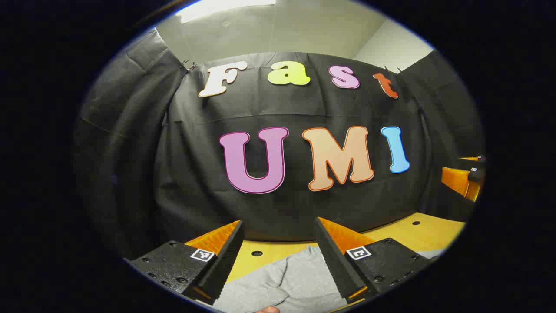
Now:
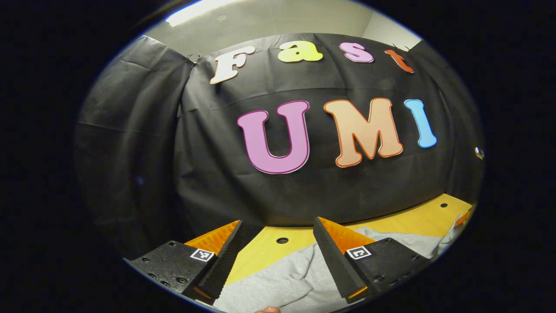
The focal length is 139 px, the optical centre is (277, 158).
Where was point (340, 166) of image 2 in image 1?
[312, 190]
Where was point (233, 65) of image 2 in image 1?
[224, 80]
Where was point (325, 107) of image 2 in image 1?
[304, 134]
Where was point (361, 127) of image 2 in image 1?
[335, 154]
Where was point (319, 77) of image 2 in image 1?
[303, 103]
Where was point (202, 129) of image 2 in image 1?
[185, 142]
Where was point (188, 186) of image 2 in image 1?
[167, 196]
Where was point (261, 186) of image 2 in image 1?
[237, 203]
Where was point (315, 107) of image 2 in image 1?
[294, 133]
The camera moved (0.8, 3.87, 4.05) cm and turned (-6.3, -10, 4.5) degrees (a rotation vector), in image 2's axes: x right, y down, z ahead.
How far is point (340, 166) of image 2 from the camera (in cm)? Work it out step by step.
In image 1: (312, 190)
Lens distortion: small
Without the rotation = (312, 190) rotated by (6.3, 10, -4.5) degrees = (340, 172)
Disparity in y = 172 - 166 = 6 px, too small to triangulate
Depth by eye: about 52.6 cm
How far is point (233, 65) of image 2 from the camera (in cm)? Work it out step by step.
In image 1: (224, 80)
Lens distortion: too large to triangulate
Depth by eye: about 61.1 cm
